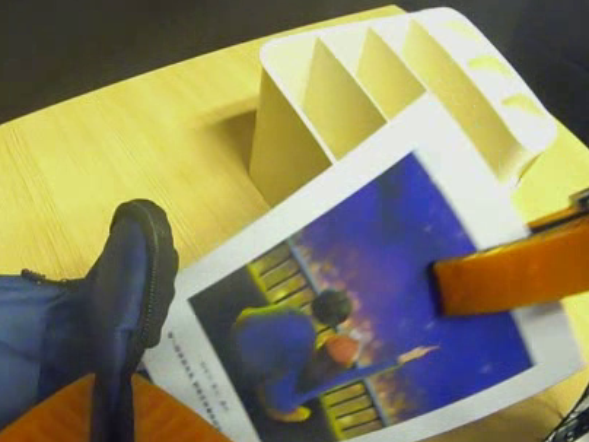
the spot at x=48, y=185 depth (from camera) (cm) = 52.3
which farther the spot at x=133, y=334 or the spot at x=446, y=22 = spot at x=446, y=22
the spot at x=312, y=108 range from camera (cm) = 57.1
